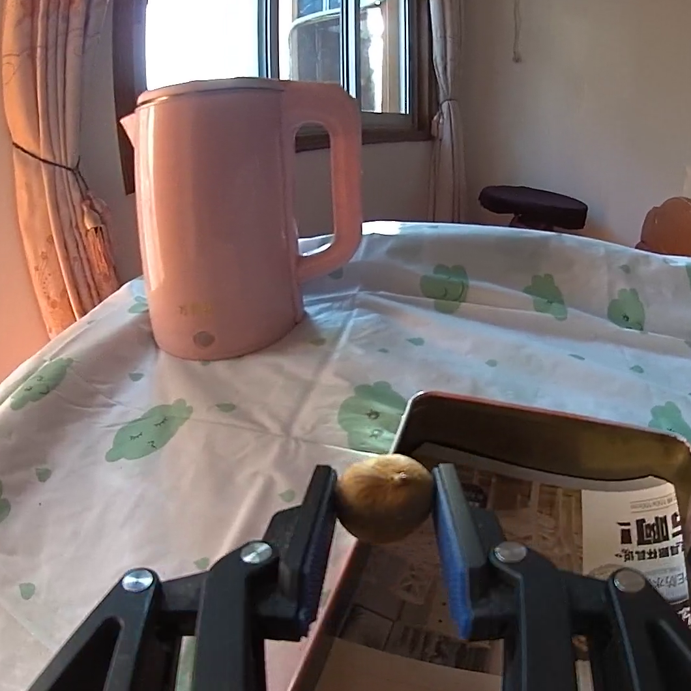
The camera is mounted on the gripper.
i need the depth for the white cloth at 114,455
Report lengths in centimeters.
The distance between the lens and the white cloth at 114,455 is 20.9 centimeters.

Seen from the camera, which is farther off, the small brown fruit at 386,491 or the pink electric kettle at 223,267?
In terms of distance to the camera, between the small brown fruit at 386,491 and the pink electric kettle at 223,267 the larger belongs to the pink electric kettle.

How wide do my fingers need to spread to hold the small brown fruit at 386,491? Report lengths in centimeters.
The small brown fruit at 386,491 is roughly 2.6 centimeters across.

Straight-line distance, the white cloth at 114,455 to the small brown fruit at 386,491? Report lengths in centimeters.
Between the white cloth at 114,455 and the small brown fruit at 386,491, the distance is 20.3 centimeters.

